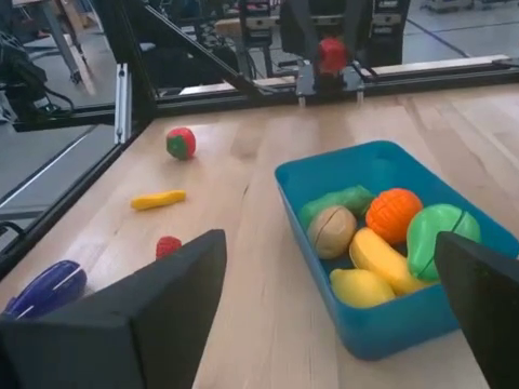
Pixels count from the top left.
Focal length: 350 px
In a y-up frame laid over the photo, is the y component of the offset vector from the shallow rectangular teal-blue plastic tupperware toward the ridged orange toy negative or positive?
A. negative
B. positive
B.

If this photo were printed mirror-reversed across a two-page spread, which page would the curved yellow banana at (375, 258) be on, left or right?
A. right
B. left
B.

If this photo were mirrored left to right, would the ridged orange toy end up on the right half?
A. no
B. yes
A.

